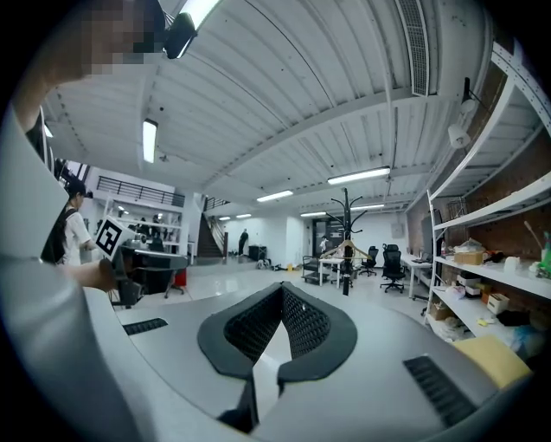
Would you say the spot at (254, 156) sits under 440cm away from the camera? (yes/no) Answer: yes
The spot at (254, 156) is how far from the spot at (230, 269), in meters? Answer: About 4.191m apart.
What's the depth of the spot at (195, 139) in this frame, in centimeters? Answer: Roughly 193.7cm.
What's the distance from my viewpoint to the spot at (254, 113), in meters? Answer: It's about 1.466m away.
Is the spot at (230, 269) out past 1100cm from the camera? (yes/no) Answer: no
